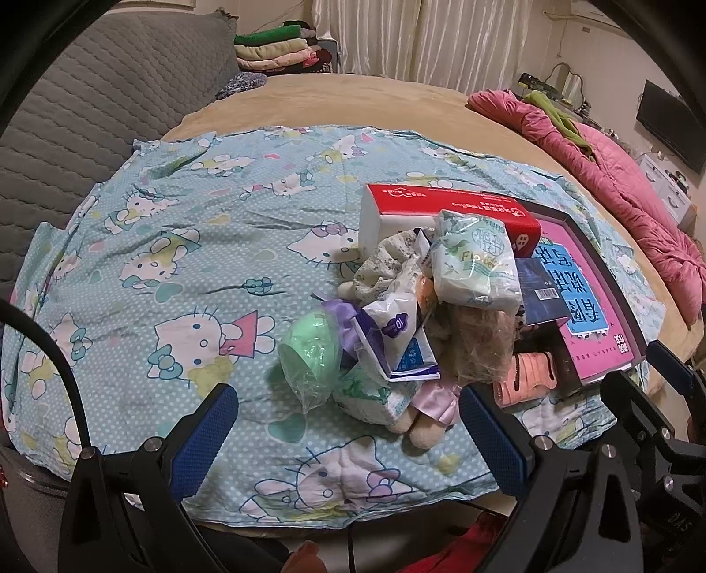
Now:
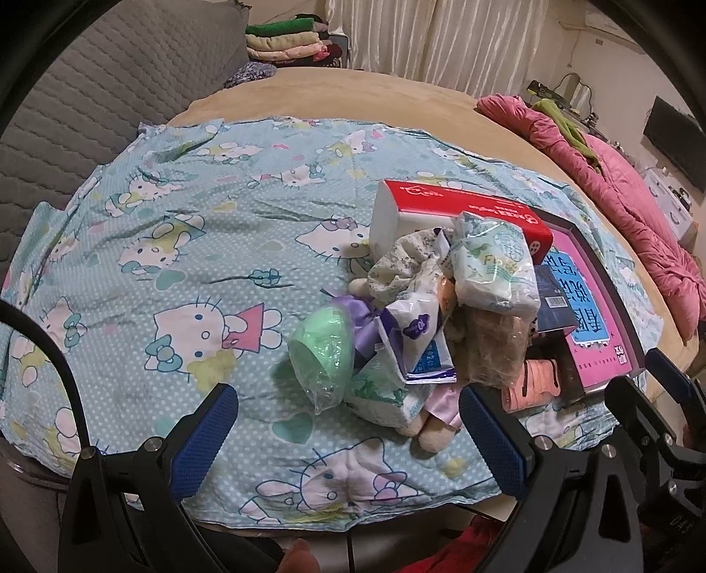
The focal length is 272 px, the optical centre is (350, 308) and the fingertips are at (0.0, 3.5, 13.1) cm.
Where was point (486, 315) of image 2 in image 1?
[469, 311]
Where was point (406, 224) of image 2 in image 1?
[388, 226]
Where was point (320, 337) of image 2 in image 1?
[306, 340]
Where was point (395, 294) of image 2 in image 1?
[378, 295]
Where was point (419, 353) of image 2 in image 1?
[401, 351]
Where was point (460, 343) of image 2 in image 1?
[446, 340]
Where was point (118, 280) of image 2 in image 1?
[119, 295]
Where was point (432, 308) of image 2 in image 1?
[410, 307]
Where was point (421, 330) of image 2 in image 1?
[400, 329]
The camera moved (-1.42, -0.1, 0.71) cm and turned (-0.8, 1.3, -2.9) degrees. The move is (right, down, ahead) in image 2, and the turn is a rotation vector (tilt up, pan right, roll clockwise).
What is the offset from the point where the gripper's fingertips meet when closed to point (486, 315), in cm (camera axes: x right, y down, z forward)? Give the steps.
In image 1: (469, 311)
Lens distortion: too large to triangulate
Estimated depth: about 15.8 cm
Right of the camera: about 8.7 cm
Down from the camera: about 0.5 cm
From the fingertips = (right, down, depth) - fingertips = (8.7, 0.5, 15.8) - (0.0, 3.5, 13.1) = (8.7, -3.0, 2.7) cm
Between the fingers? no
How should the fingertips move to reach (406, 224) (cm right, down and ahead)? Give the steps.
In image 1: (388, 226)
Lens distortion: small
With the camera's turn undone = (388, 226) rotated by (0.8, -1.3, 2.9) degrees = (386, 224)
Shift in x = 386 - 406 = -20 px
Pixels from centre = 386 - 350 = 36 px
Depth = (focal length * move right - pixels from centre * move ahead) / shift = (272 * (-1.42) - 36 * 0.71) / (-20) = (-386.24 - 25.56) / (-20) = -411.8 / (-20) = 20.6 cm
Right of the camera: about 4.5 cm
Down from the camera: about -6.7 cm
From the fingertips = (right, down, depth) - fingertips = (4.5, -6.7, 20.6) - (0.0, 3.5, 13.1) = (4.5, -10.2, 7.5) cm
Between the fingers? no
